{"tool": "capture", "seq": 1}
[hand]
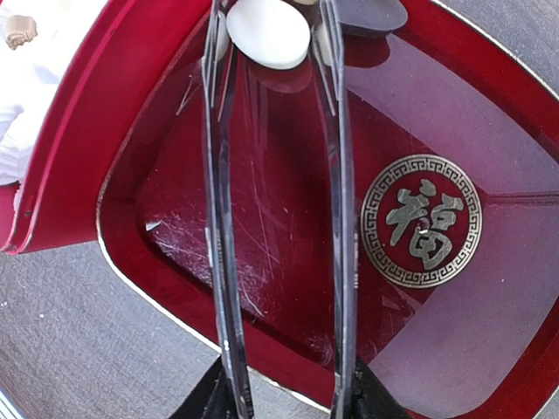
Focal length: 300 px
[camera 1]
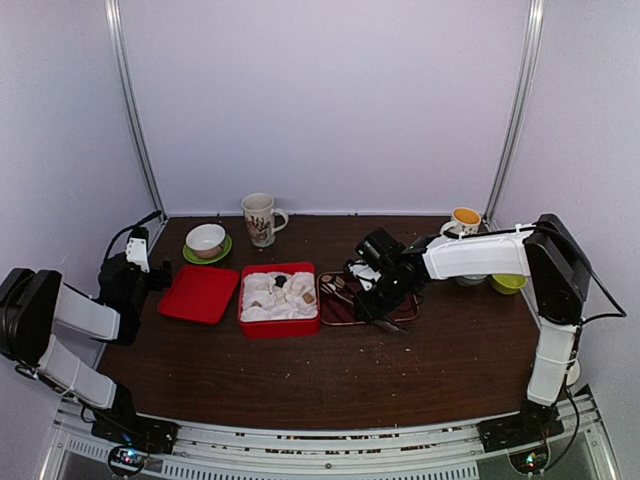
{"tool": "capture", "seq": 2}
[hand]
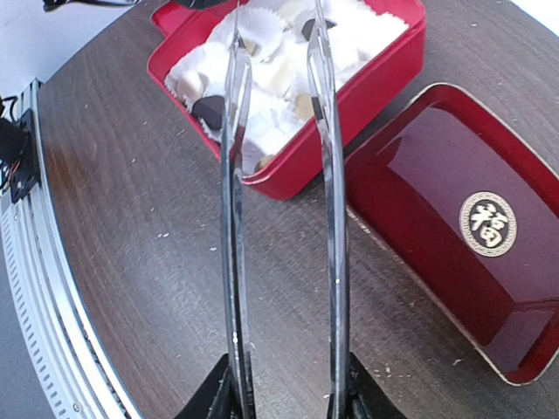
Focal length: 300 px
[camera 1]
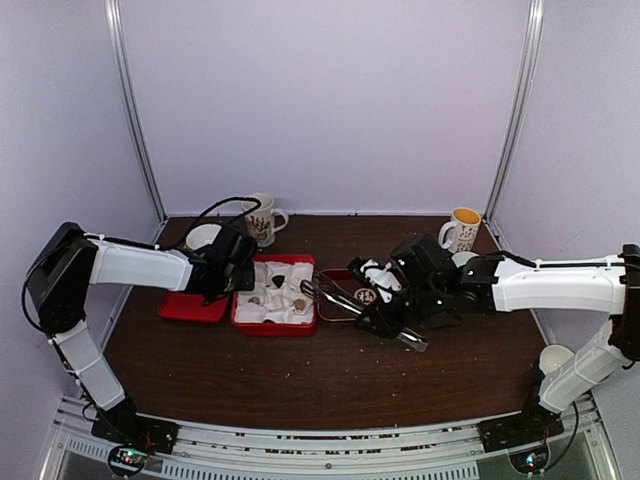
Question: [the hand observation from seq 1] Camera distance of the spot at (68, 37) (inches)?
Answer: Its depth is about 4.7 in.

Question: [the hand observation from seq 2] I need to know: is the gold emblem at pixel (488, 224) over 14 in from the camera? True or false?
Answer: False.

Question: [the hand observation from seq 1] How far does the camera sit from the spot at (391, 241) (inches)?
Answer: I'd estimate 4.5 in.

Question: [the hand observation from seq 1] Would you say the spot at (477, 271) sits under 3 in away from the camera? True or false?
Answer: False.

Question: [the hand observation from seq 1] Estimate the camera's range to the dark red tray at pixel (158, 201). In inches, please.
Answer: The camera is 4.9 in from the dark red tray at pixel (158, 201).

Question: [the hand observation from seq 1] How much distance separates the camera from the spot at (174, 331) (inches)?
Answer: Its depth is about 5.0 in.

